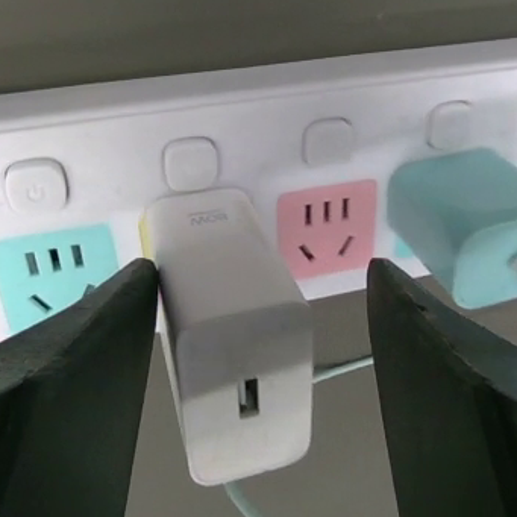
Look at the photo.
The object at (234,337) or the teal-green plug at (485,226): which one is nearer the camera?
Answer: Comparing the object at (234,337) with the teal-green plug at (485,226), the nearer to the camera is the object at (234,337).
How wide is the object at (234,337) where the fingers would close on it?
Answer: A grasp on the object at (234,337) requires a jaw opening of about 3.2cm.
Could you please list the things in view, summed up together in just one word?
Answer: Electronics
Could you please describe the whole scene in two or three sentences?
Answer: A white power strip with square buttons runs across a grey-brown surface, with a teal socket on the left and a pink socket towards the middle. A white charger is plugged in between them, and a teal-green plug sits on the right. Two dark gripper fingers reach in from the lower corners on either side of the white charger, and a pale cable runs behind it.
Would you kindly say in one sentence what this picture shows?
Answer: A white power strip with colourful sockets has a white charger and a teal-green plug in it, with two dark gripper fingers in front.
